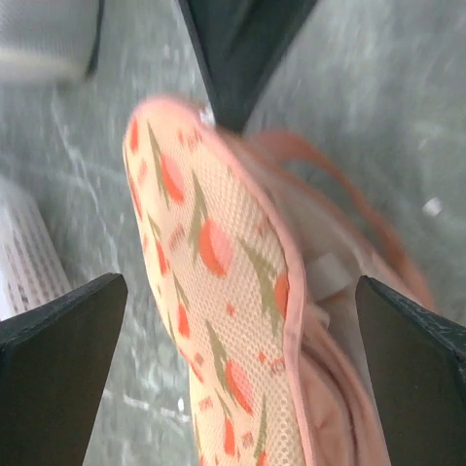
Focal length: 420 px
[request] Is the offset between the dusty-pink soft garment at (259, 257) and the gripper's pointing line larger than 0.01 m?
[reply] Yep.
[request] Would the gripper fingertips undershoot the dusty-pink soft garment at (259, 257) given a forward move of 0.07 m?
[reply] Nope.
